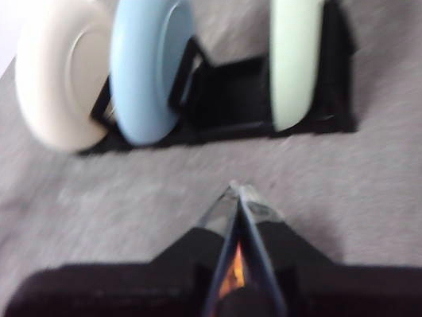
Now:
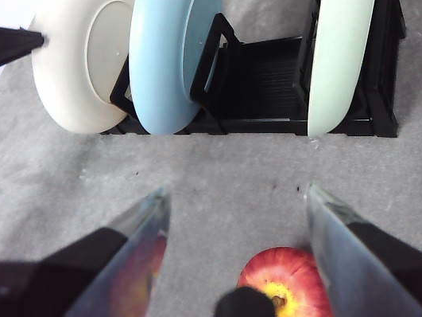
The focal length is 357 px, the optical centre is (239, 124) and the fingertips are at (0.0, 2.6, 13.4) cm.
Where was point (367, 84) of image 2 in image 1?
[326, 83]
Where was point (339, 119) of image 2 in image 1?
[302, 113]
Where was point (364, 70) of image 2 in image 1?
[321, 71]
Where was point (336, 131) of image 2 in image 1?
[304, 130]
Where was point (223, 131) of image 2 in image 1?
[200, 140]
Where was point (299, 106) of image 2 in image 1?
[269, 111]
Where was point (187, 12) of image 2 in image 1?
[163, 29]
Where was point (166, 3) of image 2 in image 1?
[144, 18]
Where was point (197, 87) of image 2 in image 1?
[174, 99]
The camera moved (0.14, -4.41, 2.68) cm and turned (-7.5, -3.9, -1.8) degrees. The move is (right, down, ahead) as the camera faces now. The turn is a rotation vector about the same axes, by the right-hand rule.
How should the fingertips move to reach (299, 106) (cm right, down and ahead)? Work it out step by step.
Same point in image 1: (269, 111)
Lens distortion: small
Corrected for the turn = (269, 111) rotated by (7.5, 3.9, 1.8) degrees = (295, 65)
Shift in y = 65 - 106 = -41 px
Pixels from centre = 65 - 124 = -59 px
Depth = (focal length * move down - pixels from centre * move ahead) / shift = (357 * (-4.41) - (-59) * 2.68) / (-41) = (-1574.37 - (-158.12)) / (-41) = -1416.25 / (-41) = 34.5 cm
Right of the camera = (x - centre x) * depth / focal length = (299 - 239) * 34.5 / 357 = 5.8 cm
Down from the camera = (y - centre y) * depth / focal length = (106 - 124) * 34.5 / 357 = -1.7 cm
From the fingertips = (right, down, depth) - fingertips = (5.8, -1.7, 34.5) - (0.0, 2.6, 13.4) = (5.8, -4.3, 21.1) cm
Between the fingers? no
